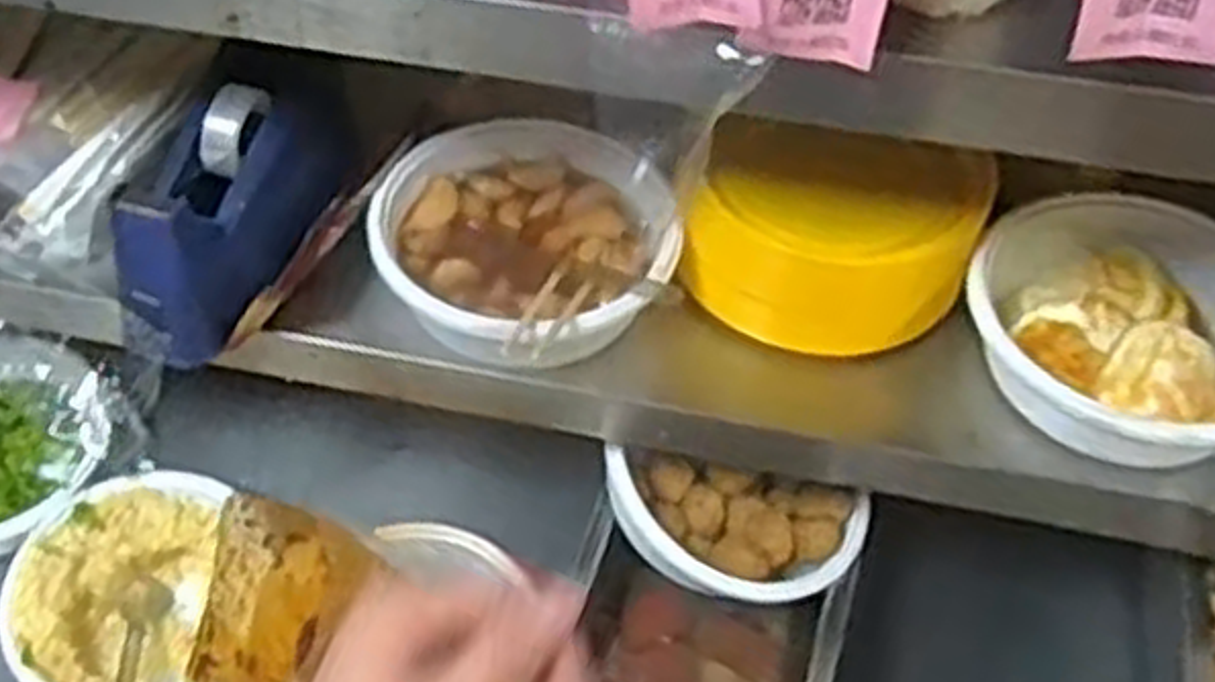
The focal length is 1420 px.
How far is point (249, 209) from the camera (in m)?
0.756
